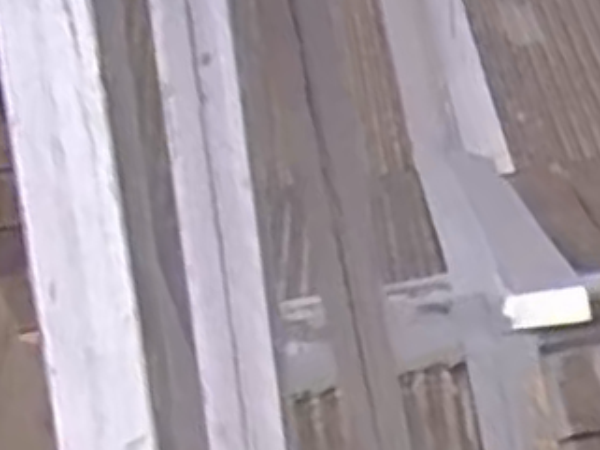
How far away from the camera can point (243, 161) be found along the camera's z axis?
557 millimetres

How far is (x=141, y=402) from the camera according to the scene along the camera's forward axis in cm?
43.4

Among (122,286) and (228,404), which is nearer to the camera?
(122,286)

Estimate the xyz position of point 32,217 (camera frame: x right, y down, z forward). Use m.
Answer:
(-0.089, -0.003, 0.433)

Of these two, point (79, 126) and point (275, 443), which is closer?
point (79, 126)

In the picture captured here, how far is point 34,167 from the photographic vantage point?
0.43 metres

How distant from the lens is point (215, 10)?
553 millimetres

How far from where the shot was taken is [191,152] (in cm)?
55.9

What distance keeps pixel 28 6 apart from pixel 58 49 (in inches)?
0.67

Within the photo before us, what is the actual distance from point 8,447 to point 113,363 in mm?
422

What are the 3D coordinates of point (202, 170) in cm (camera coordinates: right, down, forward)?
(-4.2, -2.4, 55.9)

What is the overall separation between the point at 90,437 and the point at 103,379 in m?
0.02

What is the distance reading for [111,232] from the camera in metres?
0.43

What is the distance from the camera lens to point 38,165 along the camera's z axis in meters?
0.43

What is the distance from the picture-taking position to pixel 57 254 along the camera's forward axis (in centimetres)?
43.4

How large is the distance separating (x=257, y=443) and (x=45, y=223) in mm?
187

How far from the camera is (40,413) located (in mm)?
881

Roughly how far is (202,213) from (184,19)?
85 millimetres

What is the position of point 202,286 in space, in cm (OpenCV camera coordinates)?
(-4.2, 2.7, 55.9)

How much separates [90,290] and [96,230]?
20mm
